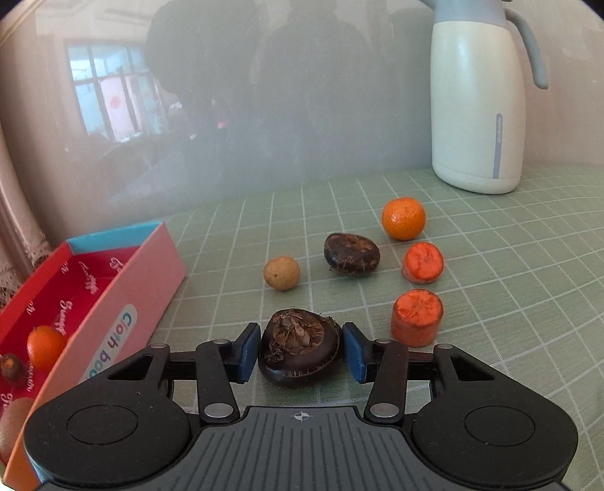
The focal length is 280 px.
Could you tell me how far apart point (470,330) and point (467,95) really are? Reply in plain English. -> The Euclidean distance from point (470,330) to point (467,95) measures 0.257 meters.
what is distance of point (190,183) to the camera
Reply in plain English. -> In this image, the depth of point (190,183) is roughly 0.417 meters.
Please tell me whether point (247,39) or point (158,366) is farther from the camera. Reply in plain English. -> Looking at point (247,39) and point (158,366), the one further back is point (247,39).
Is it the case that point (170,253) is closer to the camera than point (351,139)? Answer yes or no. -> Yes.
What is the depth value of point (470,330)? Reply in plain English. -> Point (470,330) is at a depth of 0.157 meters.
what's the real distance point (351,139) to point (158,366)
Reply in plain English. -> distance from point (351,139) to point (158,366) is roughly 0.392 meters
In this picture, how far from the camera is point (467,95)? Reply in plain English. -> Point (467,95) lies at roughly 0.237 meters from the camera.
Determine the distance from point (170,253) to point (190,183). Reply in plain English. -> The direct distance between point (170,253) and point (190,183) works out to 0.226 meters.
